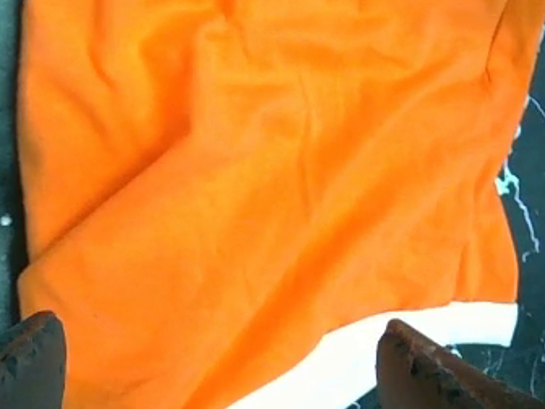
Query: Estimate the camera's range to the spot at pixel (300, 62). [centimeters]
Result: The spot at pixel (300, 62) sits 22.3 centimeters from the camera.
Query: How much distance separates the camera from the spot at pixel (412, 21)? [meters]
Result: The camera is separated from the spot at pixel (412, 21) by 0.238 meters.
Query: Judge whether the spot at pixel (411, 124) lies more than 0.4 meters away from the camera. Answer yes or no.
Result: No
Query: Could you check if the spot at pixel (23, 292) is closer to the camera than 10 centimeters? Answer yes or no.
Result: No
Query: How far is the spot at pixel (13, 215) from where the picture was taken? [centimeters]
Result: In this image, the depth of the spot at pixel (13, 215) is roughly 20.0 centimeters.
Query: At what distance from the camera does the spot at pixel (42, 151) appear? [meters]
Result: Measured from the camera, the spot at pixel (42, 151) is 0.187 meters away.
